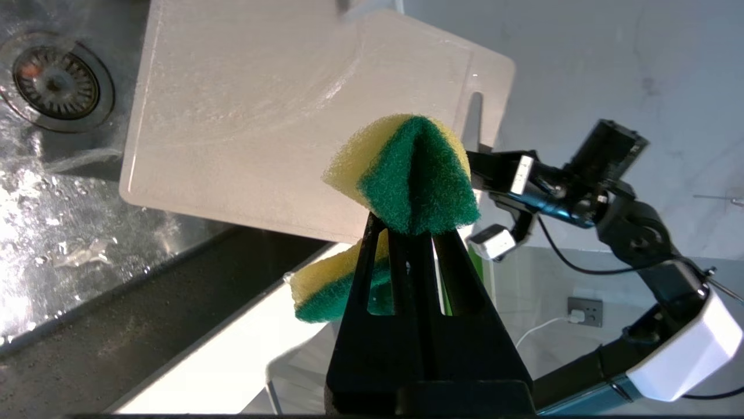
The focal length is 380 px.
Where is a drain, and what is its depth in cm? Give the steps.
Pixel: (55, 79)
Edges: (56, 35), (56, 131)
Size in the image = 131 - 35 = 96 px
Physical size: about 11.8 cm
Distance from the camera = focal length * physical size / size in the image = 380 * 11.8 / 96 = 46.7 cm
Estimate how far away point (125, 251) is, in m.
0.525
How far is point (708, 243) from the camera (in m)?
0.502
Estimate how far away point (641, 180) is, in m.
0.526
